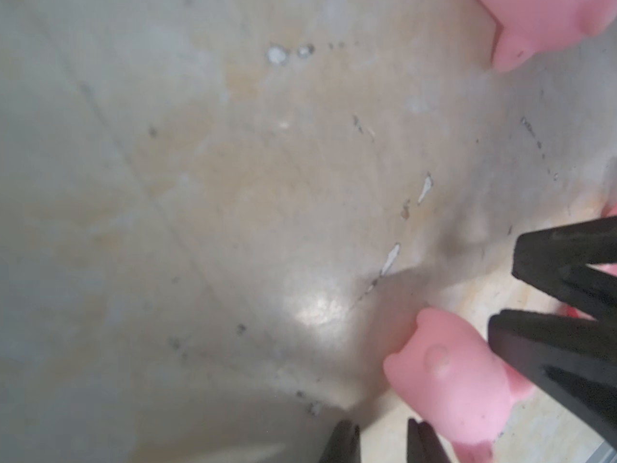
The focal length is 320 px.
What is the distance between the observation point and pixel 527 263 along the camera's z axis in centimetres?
8.4

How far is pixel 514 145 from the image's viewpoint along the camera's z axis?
0.097 meters

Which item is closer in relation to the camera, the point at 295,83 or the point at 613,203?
the point at 295,83

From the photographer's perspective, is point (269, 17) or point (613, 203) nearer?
point (269, 17)

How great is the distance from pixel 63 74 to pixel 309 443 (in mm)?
87

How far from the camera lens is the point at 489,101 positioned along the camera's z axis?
0.089 meters

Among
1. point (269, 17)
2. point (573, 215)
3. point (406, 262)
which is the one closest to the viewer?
point (269, 17)

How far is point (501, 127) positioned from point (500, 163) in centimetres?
1.1

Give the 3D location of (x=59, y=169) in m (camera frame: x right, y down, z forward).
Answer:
(-0.036, -0.008, 0.057)

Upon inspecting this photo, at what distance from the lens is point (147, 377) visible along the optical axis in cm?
6.7

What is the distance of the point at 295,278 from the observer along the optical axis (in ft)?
0.247

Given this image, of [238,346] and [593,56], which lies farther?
[593,56]

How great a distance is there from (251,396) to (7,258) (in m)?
0.048

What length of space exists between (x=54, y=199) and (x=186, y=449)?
51mm

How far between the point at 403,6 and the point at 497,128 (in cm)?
4.6

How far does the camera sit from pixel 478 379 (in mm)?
75

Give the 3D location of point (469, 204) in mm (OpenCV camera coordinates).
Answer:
(51, -8, 94)

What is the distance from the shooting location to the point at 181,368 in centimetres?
6.9

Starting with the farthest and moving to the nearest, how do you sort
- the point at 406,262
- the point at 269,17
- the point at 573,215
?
the point at 573,215 > the point at 406,262 > the point at 269,17

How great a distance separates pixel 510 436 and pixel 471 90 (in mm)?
148

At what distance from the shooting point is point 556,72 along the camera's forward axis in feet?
0.325

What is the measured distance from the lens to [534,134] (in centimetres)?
10.1

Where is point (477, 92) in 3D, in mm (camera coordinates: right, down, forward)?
(49, -38, 87)
